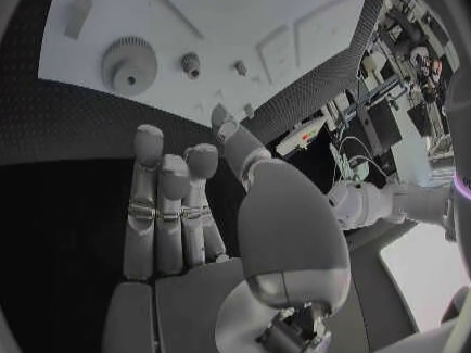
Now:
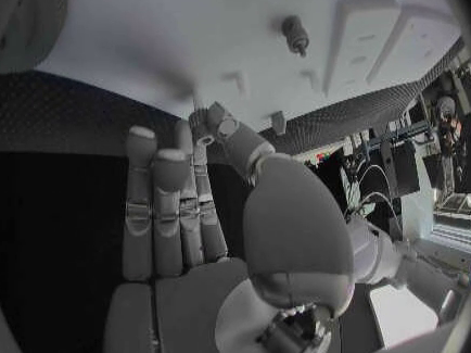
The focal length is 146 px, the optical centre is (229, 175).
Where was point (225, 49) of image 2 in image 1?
[212, 82]
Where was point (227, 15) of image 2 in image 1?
[212, 70]
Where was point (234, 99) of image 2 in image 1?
[220, 103]
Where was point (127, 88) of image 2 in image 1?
[168, 107]
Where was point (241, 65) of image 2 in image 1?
[220, 86]
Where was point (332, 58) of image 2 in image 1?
[265, 67]
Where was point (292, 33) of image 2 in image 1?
[238, 69]
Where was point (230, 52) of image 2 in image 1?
[214, 83]
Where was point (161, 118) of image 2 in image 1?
[180, 123]
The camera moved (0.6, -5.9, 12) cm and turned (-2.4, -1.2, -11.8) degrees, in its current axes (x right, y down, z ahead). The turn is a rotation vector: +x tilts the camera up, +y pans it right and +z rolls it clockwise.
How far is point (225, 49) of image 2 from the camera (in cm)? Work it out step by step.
In image 1: (212, 82)
Lens distortion: too large to triangulate
Depth by eye ≈ 8.4 cm
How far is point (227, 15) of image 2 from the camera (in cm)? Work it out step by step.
In image 1: (212, 70)
Lens distortion: too large to triangulate
Depth by eye ≈ 6.2 cm
